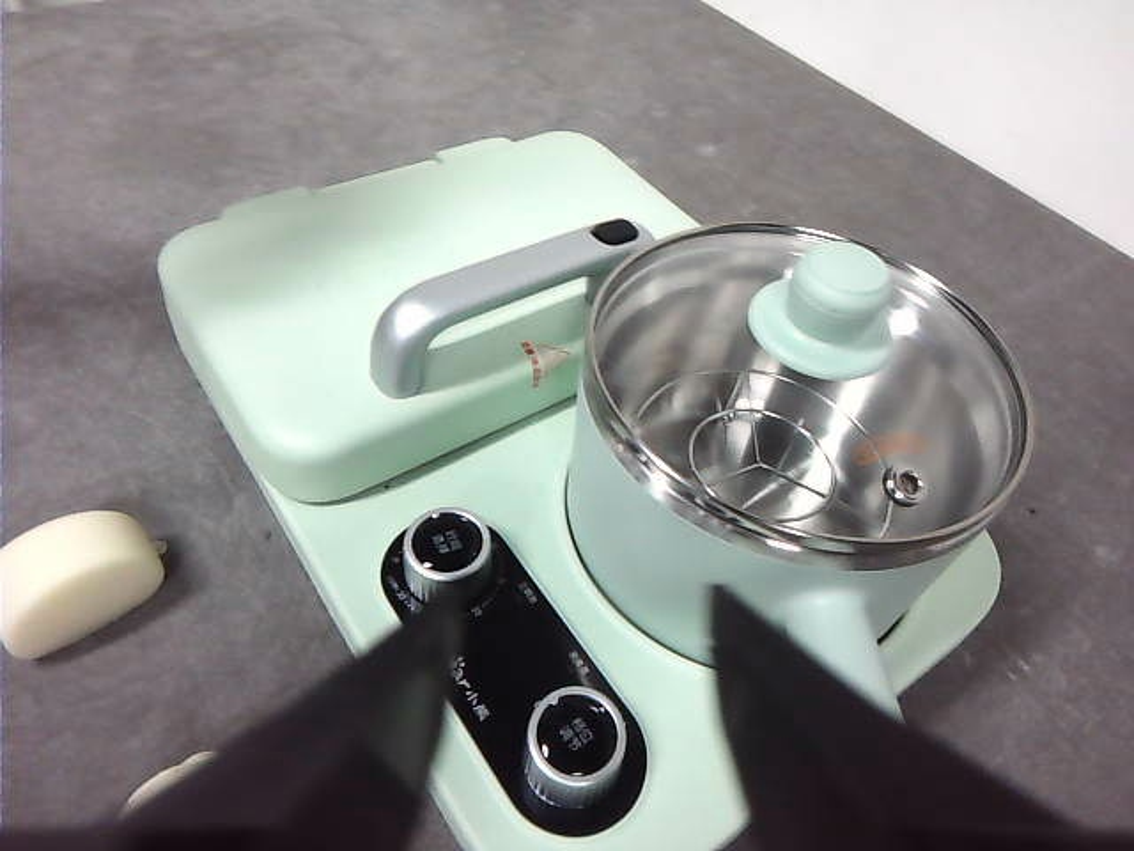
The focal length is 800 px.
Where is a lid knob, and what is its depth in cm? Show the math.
Position in the image: (817, 320)
Endpoints: (750, 307), (886, 311)
Size in the image = √((886 - 750)² + (311 - 307)²) = 136 px
Actual size ≈ 4.3 cm
Depth = focal length · actual size / size in the image = 800 · 4.3 / 136 = 25.3 cm
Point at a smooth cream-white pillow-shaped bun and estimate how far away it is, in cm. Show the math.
Position in the image: (77, 571)
Endpoints: (46, 523), (98, 628)
Size in the image = √((98 - 46)² + (628 - 523)²) = 117 px
Actual size ≈ 4.8 cm
Depth = focal length · actual size / size in the image = 800 · 4.8 / 117 = 32.8 cm
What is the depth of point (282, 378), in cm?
32.6
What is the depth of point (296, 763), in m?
0.076
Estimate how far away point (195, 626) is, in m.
0.344
